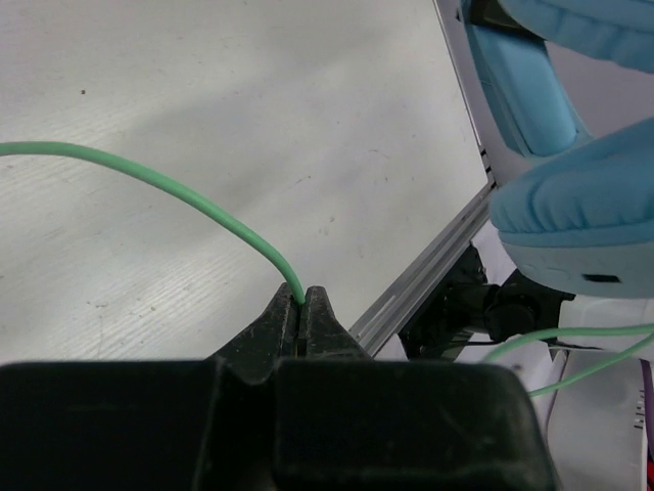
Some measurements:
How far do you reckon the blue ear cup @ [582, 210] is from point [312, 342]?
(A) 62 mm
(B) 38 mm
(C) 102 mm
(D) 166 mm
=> C
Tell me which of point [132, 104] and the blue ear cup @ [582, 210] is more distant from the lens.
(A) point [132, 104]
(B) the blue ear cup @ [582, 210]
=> A
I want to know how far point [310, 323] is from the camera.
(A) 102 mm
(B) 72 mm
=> A
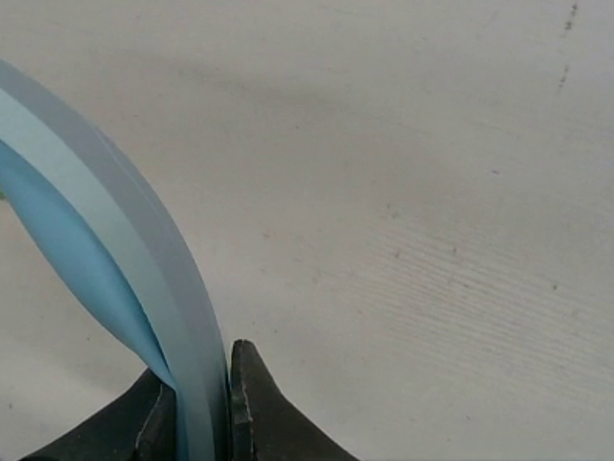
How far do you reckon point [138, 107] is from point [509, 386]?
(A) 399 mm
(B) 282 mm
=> B
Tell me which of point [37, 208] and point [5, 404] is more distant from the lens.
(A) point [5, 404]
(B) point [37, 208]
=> A
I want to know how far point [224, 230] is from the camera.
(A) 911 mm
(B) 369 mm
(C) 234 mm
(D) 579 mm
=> B
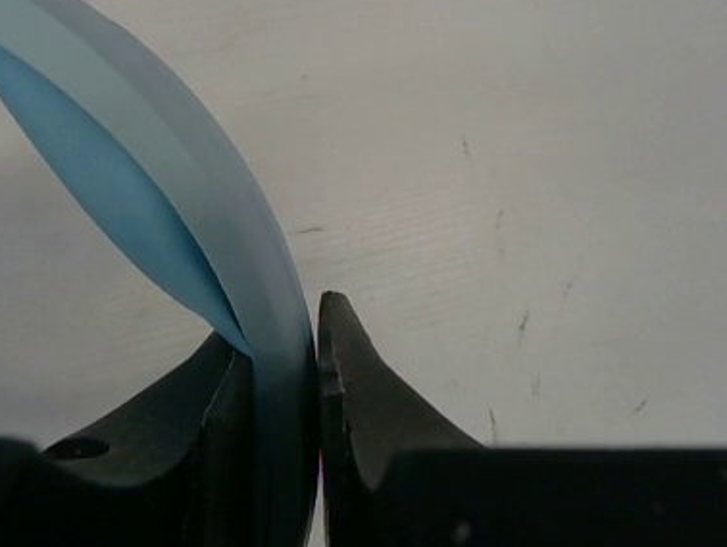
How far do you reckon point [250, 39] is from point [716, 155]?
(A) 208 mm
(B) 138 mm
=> A
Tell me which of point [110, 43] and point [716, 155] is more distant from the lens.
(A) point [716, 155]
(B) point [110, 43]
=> A
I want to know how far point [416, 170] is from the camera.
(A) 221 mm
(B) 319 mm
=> B
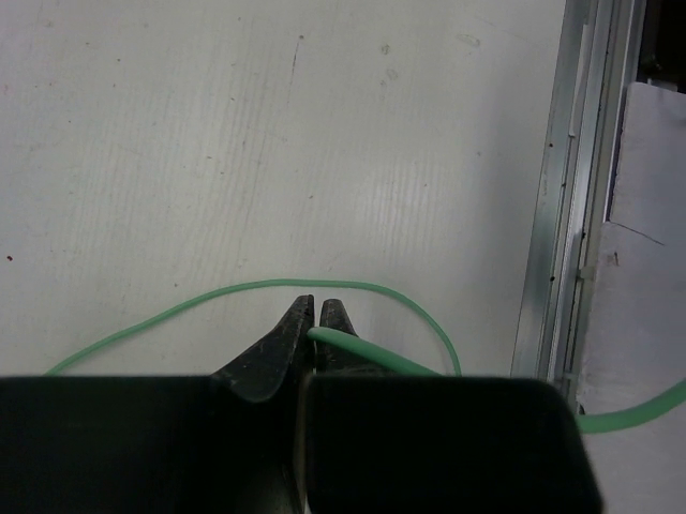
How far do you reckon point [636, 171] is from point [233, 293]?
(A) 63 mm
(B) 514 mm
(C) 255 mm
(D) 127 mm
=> C
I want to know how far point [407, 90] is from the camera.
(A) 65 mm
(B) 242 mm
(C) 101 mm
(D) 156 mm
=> B
